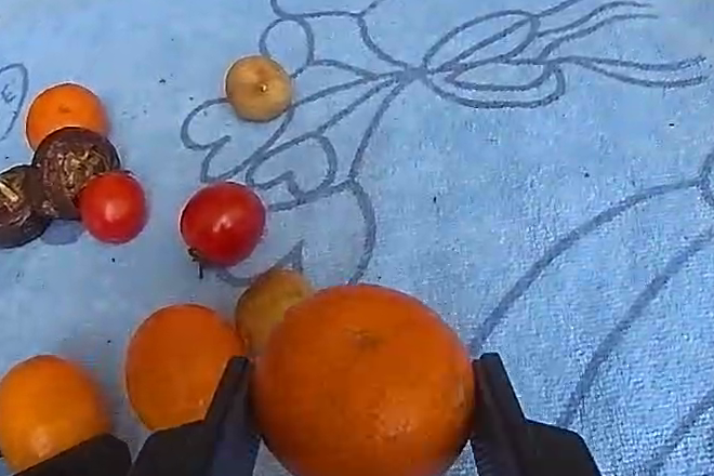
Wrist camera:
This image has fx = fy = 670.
Towing the round orange at (360, 389) and the dark brown fruit at (73, 156) away from the lens together, is the dark brown fruit at (73, 156) the trailing one?
=> no
To crop this photo so the round orange at (360, 389) stays in but the dark brown fruit at (73, 156) is cut off, which side should I trim from, left or right?
=> left
Does hugging the right side of the frame give more or less clearance from the dark brown fruit at (73, 156) than hugging the left side?
=> more
Using a heat-style depth colormap where near is light and far is dark, would the round orange at (360, 389) or the dark brown fruit at (73, 156) be the lighter patch? Answer the round orange at (360, 389) or the dark brown fruit at (73, 156).
=> the round orange
